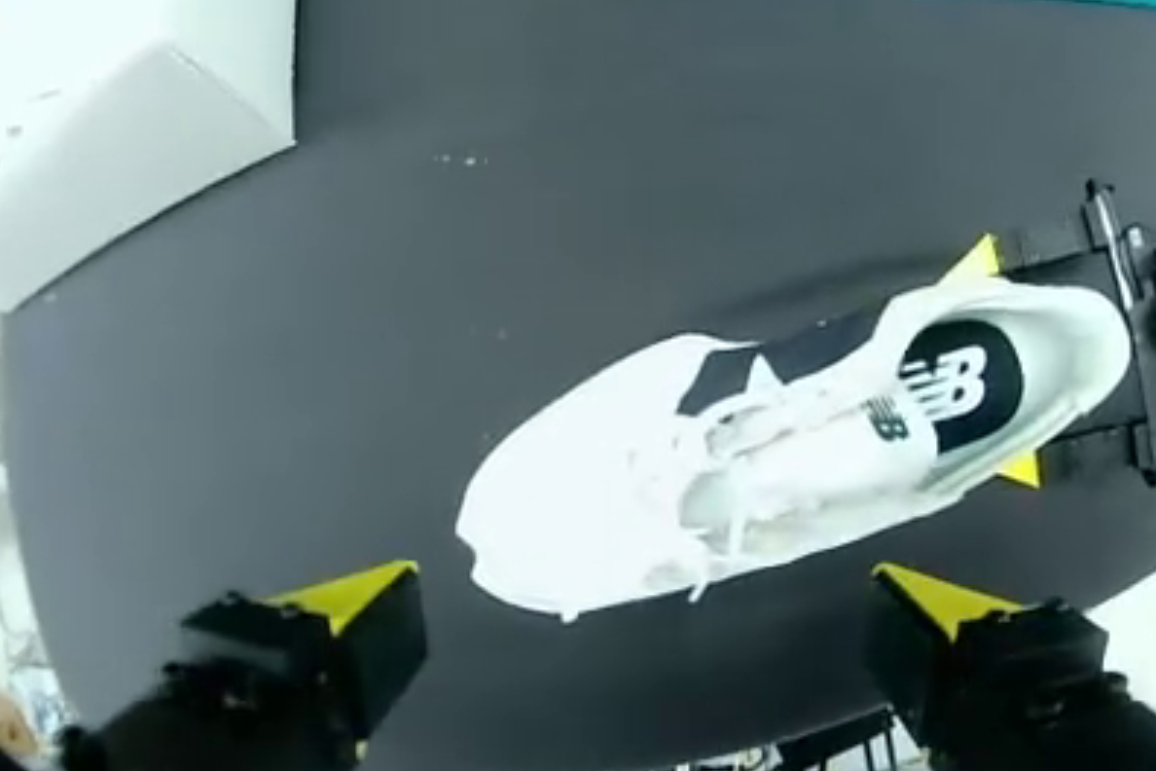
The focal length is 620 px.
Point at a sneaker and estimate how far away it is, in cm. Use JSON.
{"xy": [684, 477], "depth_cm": 22.4}
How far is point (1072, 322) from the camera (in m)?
0.21
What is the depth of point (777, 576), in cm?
29.1
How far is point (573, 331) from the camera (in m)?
0.31
